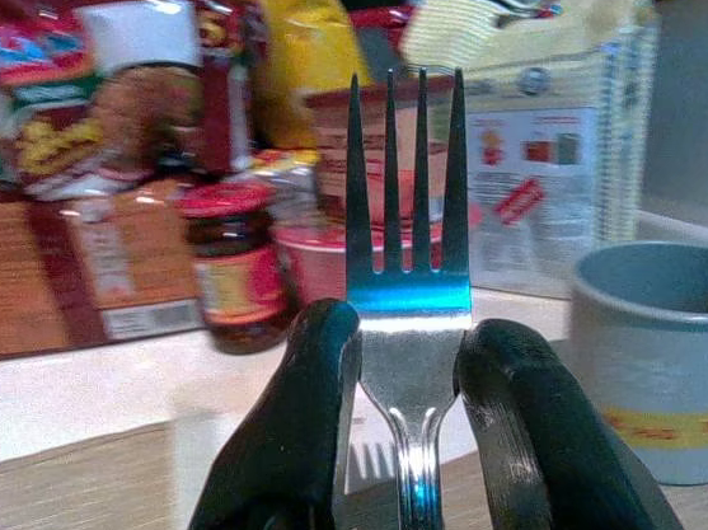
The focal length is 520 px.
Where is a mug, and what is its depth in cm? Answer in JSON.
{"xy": [670, 345], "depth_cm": 18.4}
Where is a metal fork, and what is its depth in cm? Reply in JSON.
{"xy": [416, 310], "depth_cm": 11.6}
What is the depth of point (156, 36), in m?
0.309
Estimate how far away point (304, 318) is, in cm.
9.8
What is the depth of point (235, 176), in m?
0.360
